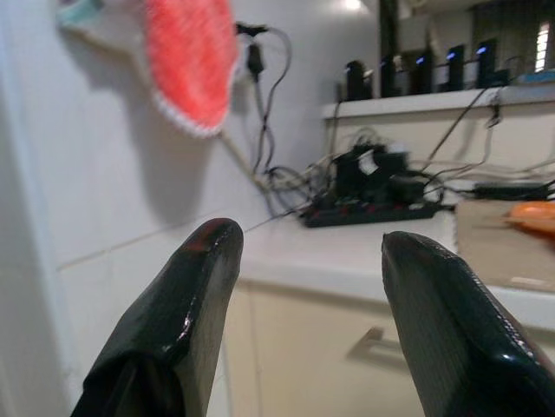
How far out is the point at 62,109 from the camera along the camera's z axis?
342 millimetres

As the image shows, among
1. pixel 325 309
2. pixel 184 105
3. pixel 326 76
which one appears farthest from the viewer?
pixel 326 76

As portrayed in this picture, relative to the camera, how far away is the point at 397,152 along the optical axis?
2.681ft

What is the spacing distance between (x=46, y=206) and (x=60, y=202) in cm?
1.3

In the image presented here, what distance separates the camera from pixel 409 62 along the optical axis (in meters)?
0.91

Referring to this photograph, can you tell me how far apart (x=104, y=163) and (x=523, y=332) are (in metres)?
0.41

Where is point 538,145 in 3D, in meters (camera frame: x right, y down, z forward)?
(0.584, -0.143, 0.789)

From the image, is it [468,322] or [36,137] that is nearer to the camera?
[468,322]

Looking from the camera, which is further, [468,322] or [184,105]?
[184,105]

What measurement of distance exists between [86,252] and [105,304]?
0.211ft

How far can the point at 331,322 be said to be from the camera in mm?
486

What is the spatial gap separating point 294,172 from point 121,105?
42.8cm

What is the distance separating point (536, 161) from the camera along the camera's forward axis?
79.5 cm

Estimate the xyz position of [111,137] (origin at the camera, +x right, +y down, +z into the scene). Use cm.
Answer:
(-18.7, -7.9, 39.0)

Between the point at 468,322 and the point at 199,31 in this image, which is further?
the point at 199,31

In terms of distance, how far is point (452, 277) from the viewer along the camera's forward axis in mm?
71

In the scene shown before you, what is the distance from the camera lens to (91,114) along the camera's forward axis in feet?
1.21

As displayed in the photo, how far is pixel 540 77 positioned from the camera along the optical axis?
2.403ft

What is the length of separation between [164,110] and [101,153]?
0.12 m

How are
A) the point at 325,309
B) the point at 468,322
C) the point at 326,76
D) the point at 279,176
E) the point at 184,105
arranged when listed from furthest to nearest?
the point at 326,76
the point at 279,176
the point at 325,309
the point at 184,105
the point at 468,322

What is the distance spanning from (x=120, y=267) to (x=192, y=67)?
0.24 meters

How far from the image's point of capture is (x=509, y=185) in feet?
2.58

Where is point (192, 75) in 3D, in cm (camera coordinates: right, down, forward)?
(-8.3, -12.6, 33.2)
